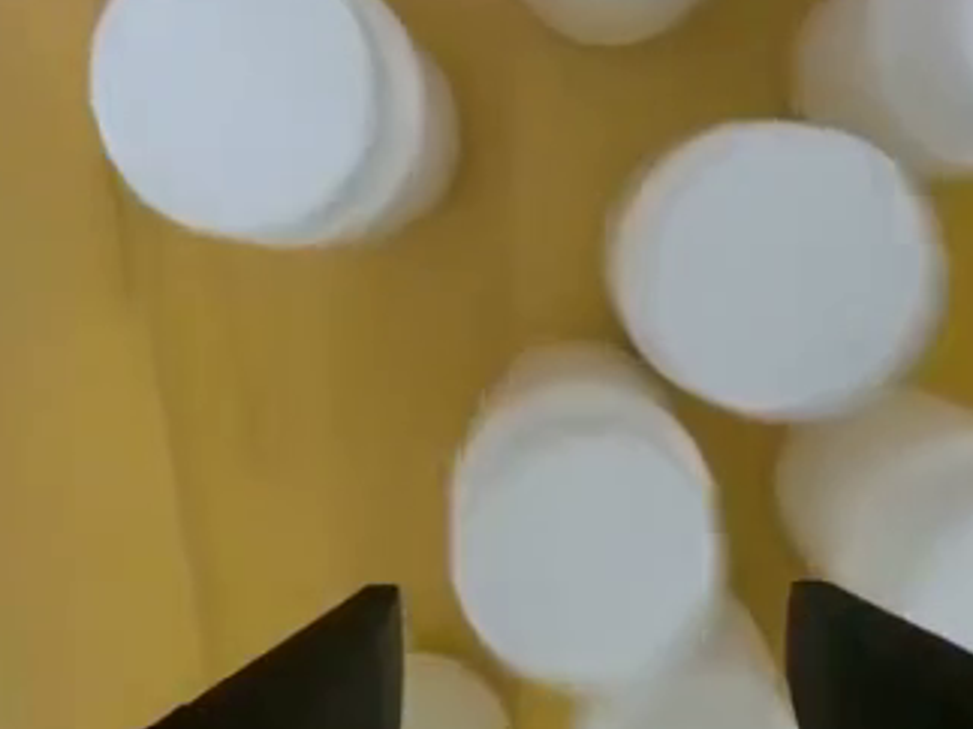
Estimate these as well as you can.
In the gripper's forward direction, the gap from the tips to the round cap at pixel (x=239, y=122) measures 2.9 cm.
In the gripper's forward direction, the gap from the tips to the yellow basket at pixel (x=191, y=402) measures 9.6 cm.
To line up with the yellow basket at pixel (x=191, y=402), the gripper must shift left.
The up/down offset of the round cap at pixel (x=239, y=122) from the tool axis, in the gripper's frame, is 5.4 cm up.
